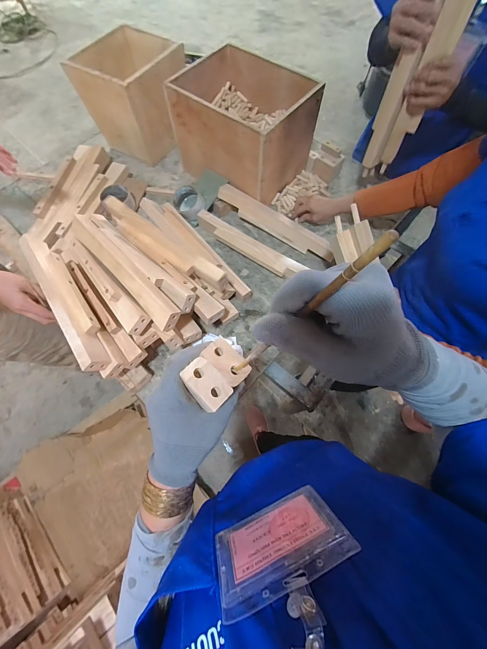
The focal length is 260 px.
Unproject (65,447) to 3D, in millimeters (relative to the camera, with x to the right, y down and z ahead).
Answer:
(-806, 559, 1163)

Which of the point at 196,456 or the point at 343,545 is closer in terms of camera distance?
the point at 343,545

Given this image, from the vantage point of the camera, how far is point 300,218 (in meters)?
0.775

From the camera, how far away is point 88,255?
58.1 cm

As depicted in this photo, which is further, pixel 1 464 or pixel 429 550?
pixel 1 464

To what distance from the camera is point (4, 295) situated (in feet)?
1.657

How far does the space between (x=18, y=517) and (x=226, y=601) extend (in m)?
1.343

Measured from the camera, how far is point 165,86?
66.0cm

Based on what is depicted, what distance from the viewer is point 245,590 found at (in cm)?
17.6

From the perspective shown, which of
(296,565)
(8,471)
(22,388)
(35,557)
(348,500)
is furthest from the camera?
(22,388)

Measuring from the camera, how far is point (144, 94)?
71.3cm

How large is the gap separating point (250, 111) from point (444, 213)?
69.8cm

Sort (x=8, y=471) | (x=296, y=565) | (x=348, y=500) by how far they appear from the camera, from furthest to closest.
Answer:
1. (x=8, y=471)
2. (x=348, y=500)
3. (x=296, y=565)

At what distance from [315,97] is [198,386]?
31.69 inches

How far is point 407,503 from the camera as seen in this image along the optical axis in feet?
0.723

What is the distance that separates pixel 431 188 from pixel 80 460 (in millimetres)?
1581

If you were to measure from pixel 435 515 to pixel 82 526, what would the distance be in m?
1.386

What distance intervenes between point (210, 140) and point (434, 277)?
0.644m

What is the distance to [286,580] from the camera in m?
0.172

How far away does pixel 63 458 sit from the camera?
1.153 m

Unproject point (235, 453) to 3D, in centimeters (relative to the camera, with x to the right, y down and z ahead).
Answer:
(-4.2, 63.9, 127.3)

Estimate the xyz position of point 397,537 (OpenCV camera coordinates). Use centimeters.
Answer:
(11.9, 16.4, 19.8)

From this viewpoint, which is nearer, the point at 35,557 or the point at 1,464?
the point at 35,557
